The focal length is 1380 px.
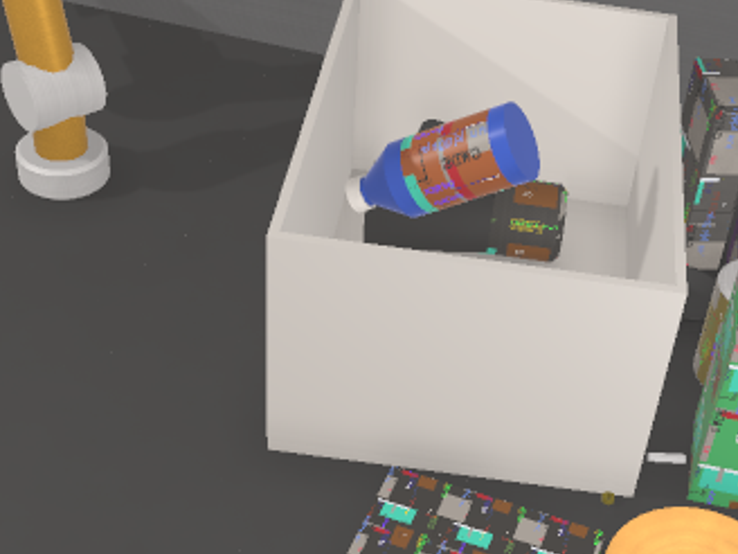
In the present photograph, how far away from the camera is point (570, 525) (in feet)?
3.46

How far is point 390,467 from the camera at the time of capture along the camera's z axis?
111.8 cm

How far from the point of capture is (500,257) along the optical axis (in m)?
1.32

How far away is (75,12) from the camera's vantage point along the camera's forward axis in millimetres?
1626

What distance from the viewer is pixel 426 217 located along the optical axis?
1215 millimetres

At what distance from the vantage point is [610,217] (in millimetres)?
1384

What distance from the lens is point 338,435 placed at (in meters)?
1.10

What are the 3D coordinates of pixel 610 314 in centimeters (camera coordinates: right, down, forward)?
(17.4, 2.6, 98.3)

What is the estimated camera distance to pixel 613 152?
1.36m

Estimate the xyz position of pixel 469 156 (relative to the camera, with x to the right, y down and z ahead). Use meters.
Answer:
(0.081, -0.097, 1.114)

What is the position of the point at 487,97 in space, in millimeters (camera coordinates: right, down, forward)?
(115, -174, 1344)

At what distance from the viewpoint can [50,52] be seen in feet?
4.22
